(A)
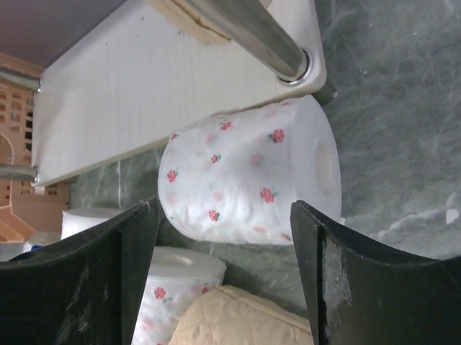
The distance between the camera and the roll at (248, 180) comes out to 17.9 cm.
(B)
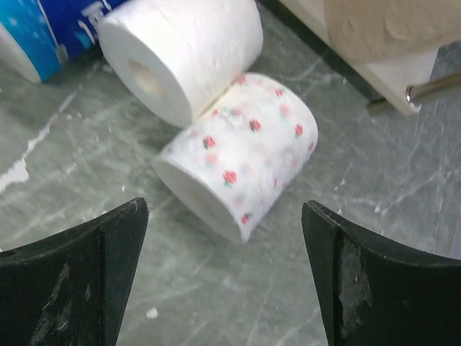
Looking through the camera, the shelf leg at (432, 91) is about 34.2 cm away.
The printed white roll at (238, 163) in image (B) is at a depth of 20.8 cm.
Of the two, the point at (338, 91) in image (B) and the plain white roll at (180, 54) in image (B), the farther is the point at (338, 91) in image (B).
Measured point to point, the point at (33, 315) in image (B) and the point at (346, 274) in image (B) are 9.0 cm apart.
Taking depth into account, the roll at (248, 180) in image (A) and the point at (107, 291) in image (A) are 10.9 cm apart.
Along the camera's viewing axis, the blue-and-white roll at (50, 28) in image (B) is 18.9 cm out.
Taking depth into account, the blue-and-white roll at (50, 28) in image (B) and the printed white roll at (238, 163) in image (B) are 15.7 cm apart.
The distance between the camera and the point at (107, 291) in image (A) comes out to 8.7 cm.
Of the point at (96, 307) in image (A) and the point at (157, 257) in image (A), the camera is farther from the point at (157, 257) in image (A).
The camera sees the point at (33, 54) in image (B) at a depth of 19.0 cm.
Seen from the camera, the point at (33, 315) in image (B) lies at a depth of 6.5 cm.
